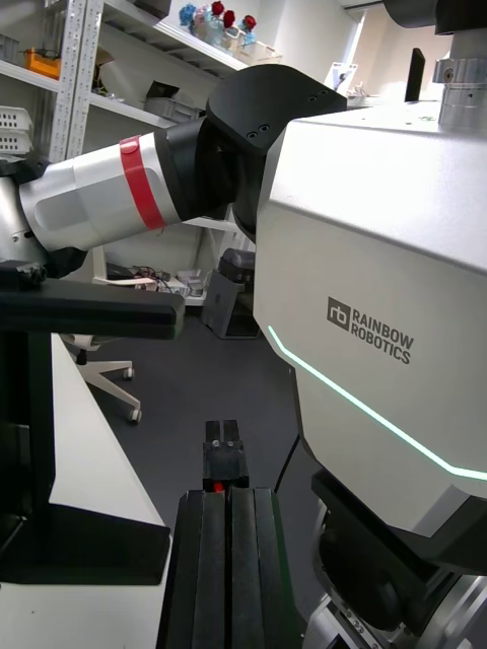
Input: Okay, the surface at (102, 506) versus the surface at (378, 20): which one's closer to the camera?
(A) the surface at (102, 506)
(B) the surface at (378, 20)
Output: A
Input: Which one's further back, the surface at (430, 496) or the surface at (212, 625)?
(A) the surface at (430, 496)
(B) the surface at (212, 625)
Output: A
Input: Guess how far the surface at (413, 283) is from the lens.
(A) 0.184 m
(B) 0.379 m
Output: A
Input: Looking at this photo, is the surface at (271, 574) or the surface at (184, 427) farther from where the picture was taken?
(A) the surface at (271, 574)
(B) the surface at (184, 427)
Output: B
